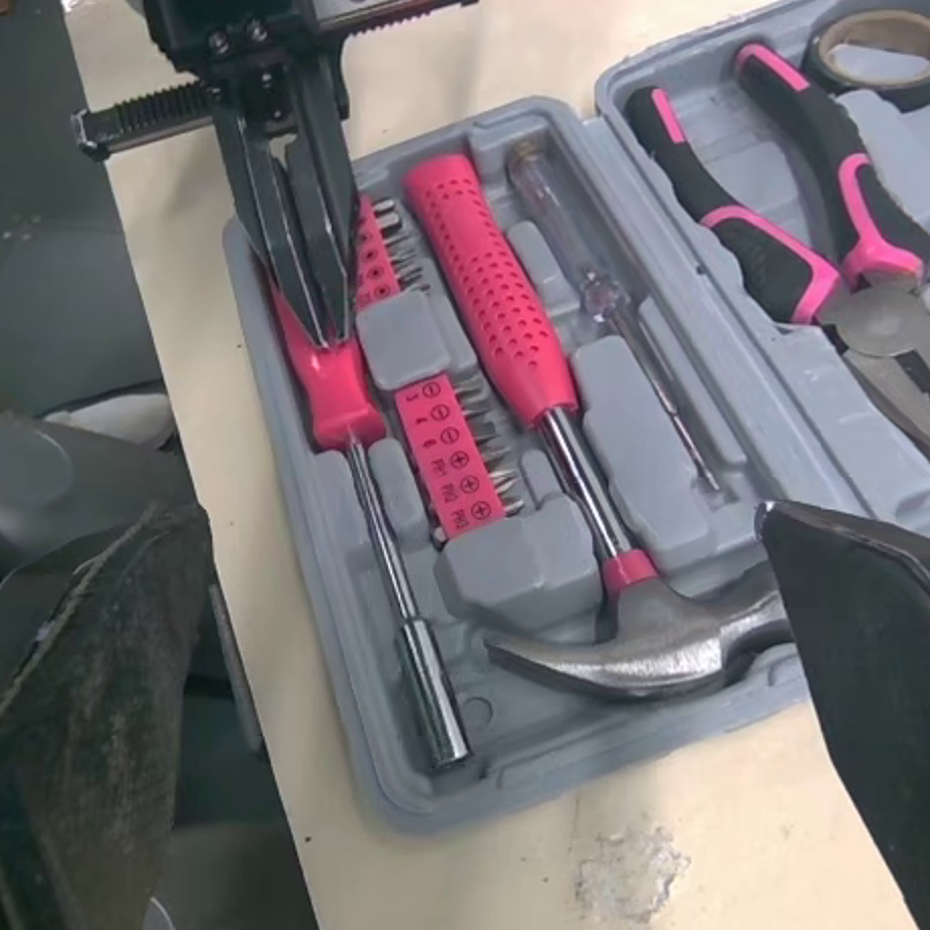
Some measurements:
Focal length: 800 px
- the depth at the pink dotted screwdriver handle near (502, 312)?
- Approx. 22.6 centimeters.
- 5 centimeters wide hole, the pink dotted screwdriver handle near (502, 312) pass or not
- Yes.
